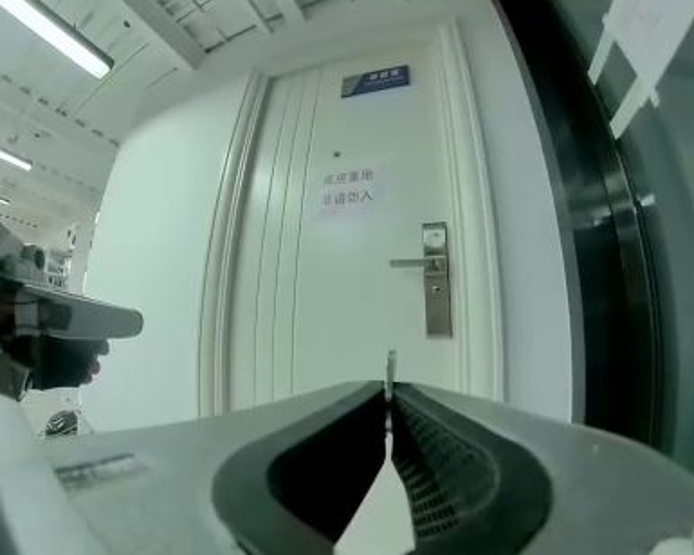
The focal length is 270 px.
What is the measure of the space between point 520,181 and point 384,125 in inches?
20.69

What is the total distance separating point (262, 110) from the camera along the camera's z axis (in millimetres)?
1162

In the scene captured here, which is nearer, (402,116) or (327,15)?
(402,116)

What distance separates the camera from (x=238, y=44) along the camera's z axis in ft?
4.59

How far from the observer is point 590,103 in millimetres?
459

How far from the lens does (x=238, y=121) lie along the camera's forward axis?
114.4 cm

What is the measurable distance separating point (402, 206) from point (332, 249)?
0.893 feet

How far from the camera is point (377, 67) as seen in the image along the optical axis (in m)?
0.95

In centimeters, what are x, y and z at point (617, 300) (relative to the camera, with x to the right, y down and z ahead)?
(62.5, 7.5, 45.6)

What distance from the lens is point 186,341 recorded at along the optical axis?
1059mm

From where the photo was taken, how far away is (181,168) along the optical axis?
1288 mm

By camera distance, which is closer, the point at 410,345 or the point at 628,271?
the point at 628,271

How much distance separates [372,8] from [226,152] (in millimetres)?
1068

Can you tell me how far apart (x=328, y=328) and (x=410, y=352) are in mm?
266

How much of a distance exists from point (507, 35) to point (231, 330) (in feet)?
5.19

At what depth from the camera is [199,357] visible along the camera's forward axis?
3.313 feet

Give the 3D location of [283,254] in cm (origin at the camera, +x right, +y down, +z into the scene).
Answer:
(-22.9, -7.9, 98.3)

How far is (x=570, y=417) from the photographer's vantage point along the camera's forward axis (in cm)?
52.9

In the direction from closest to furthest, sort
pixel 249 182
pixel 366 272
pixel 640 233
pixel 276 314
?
1. pixel 640 233
2. pixel 366 272
3. pixel 276 314
4. pixel 249 182

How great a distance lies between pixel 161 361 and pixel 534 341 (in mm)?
1417

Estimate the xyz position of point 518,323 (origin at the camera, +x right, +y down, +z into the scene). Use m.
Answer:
(0.433, 0.129, 0.614)

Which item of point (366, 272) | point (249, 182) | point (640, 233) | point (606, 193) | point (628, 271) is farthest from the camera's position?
point (249, 182)

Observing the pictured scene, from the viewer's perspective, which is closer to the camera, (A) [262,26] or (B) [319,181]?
(B) [319,181]
